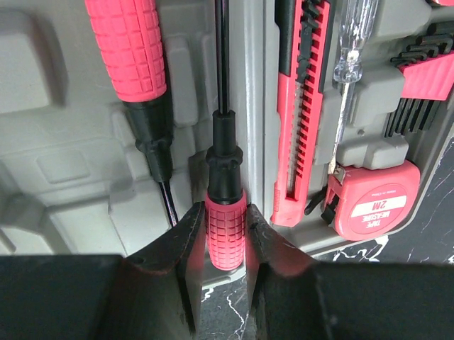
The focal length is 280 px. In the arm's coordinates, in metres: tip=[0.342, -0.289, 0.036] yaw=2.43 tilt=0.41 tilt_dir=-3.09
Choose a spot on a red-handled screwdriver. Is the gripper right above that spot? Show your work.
Red-handled screwdriver: pixel (225, 197)
Spot straight below the gripper: (224, 208)
Error right in the picture ≈ -0.005 m
Error up in the picture ≈ 0.020 m
Picture right, in the arm's axes = (cos(yaw), sin(yaw)) = (cos(2.43), sin(2.43)) = (-0.757, 0.653)
Picture up, in the arm's axes = (-sin(yaw), cos(yaw)) = (-0.653, -0.757)
Move = error right × picture right + error up × picture up = -0.005 × (-0.757, 0.653) + 0.020 × (-0.653, -0.757) = (-0.009, -0.018) m
New position = tip + move = (0.342, -0.289) + (-0.009, -0.018) = (0.333, -0.307) m
Length of the move = √((-0.009)² + (-0.018)²) = 0.02012 m
Lined up (within 0.02 m)? 0.02012 ≥ 0.02, so no
